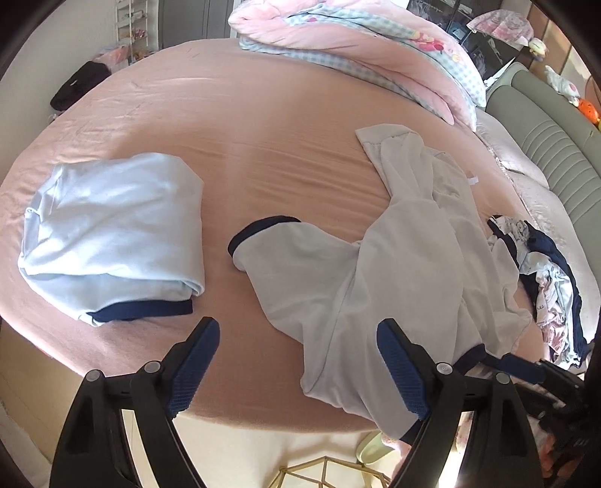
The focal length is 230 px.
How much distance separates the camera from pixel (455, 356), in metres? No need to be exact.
Measured from the camera, pixel (455, 356) is 0.15 m away.
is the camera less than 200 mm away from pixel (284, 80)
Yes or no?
No.
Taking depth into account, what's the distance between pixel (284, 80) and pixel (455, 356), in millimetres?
Pixel (284, 80) and pixel (455, 356) sit about 639 mm from each other.
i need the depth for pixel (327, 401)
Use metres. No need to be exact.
Along the camera's viewing axis, pixel (327, 401) is 0.15 m out.
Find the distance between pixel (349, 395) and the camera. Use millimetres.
Pixel (349, 395) appears at a camera distance of 143 mm.
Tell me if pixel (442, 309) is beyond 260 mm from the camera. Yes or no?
No.
